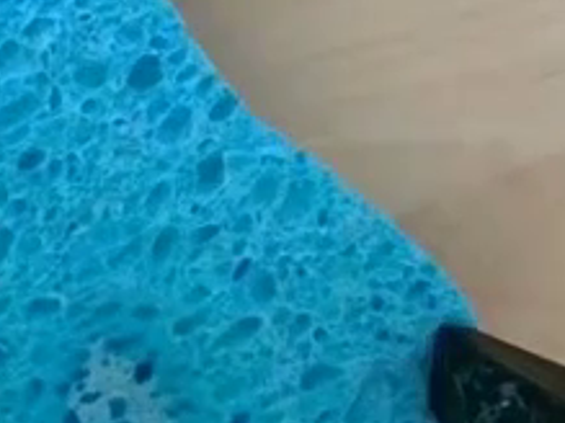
The distance from the camera to the surface at <279, 86> comes out to 11.7 cm.
The surface at <184, 362> and the blue sponge at <73, 266> are 1.9 cm apart.
Relative to the camera, the blue sponge at <73, 266> sits at a depth of 10.2 cm.
